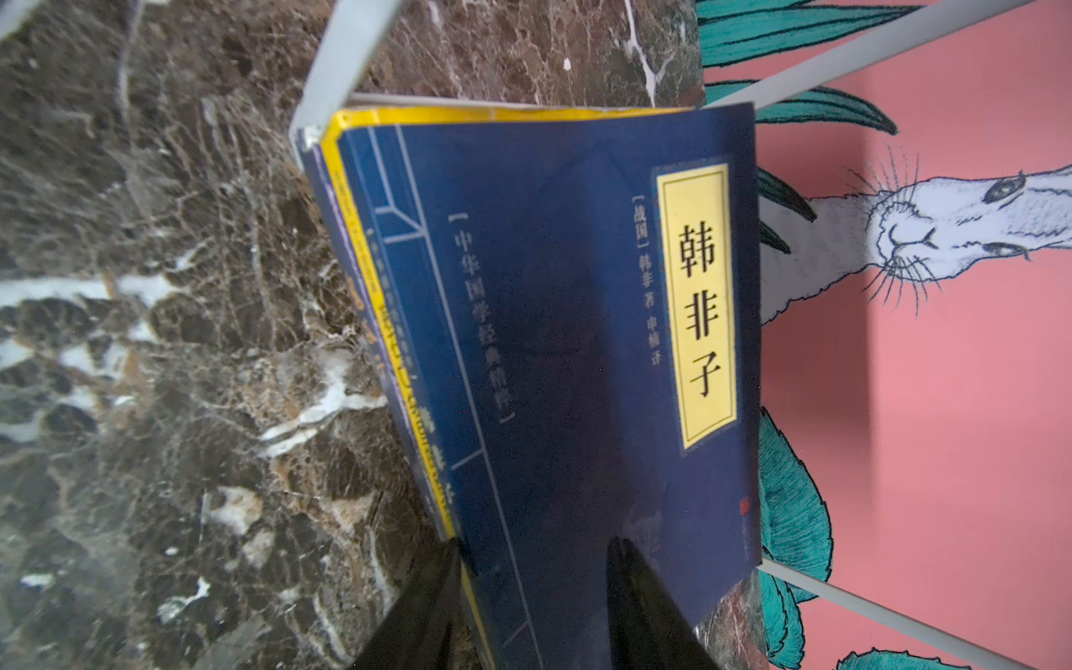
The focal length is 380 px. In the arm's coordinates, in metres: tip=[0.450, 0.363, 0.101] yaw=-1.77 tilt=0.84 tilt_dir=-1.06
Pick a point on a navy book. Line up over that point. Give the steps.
Navy book: at (545, 243)
Where the gripper would land: (510, 553)
Gap right in the image ≈ 0.003 m
Gap up in the image ≈ 0.075 m
Image right, in the arm's axes = (cos(yaw), sin(yaw)) = (cos(-1.77), sin(-1.77)) = (-0.198, -0.980)
Image up, in the arm's axes = (-sin(yaw), cos(yaw)) = (0.980, -0.198)
Move = gap right · image right + gap up · image up = 0.003 · (-0.198, -0.980) + 0.075 · (0.980, -0.198) = (0.073, -0.018) m
New position = tip + move = (0.450, 0.363) + (0.073, -0.018) = (0.523, 0.345) m
Distance to move = √(0.073² + (-0.018)²) = 0.075 m
Lined up already (within 0.02 m)? 0.075 ≥ 0.02, so no
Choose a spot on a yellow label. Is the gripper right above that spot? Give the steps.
Yellow label: at (694, 191)
Where the gripper would land: (510, 553)
Gap right in the image ≈ 0.057 m
Gap up in the image ≈ 0.099 m
Image right, in the arm's axes = (cos(yaw), sin(yaw)) = (cos(-1.77), sin(-1.77)) = (-0.198, -0.980)
Image up, in the arm's axes = (-sin(yaw), cos(yaw)) = (0.980, -0.198)
Move = gap right · image right + gap up · image up = 0.057 · (-0.198, -0.980) + 0.099 · (0.980, -0.198) = (0.086, -0.075) m
New position = tip + move = (0.450, 0.363) + (0.086, -0.075) = (0.536, 0.288) m
Distance to move = √(0.086² + (-0.075)²) = 0.114 m
Lined up (within 0.02 m)? 0.114 ≥ 0.02, so no
